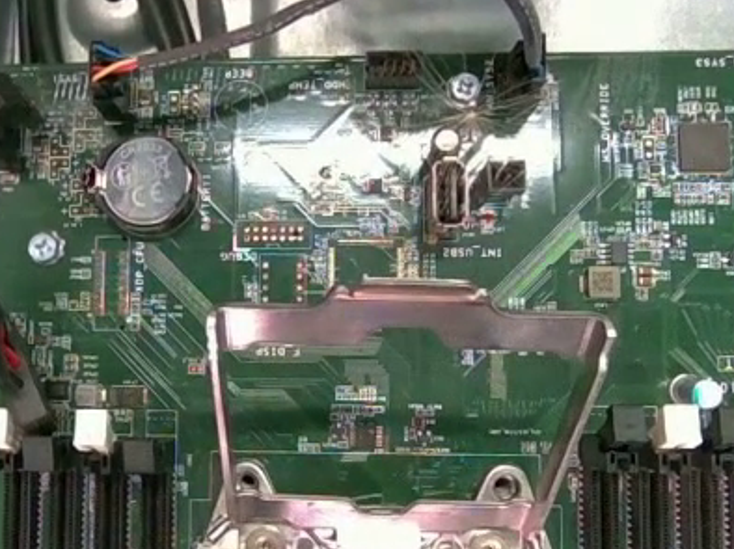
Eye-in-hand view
Estimate how far from the lens the surface at (407, 527) is. Reply in plain English.
It's roughly 146 millimetres from the lens.
Looking at this photo, what's the depth of the surface at (276, 298)? Reply in plain English.
I'd say 163 millimetres.
Is the board at (295, 136) less than 80 millimetres away from where the picture was taken?
no
how far is the board at (295, 136) from the surface at (407, 527) in real life
Reply in plain English.
Roughly 88 millimetres in a straight line.
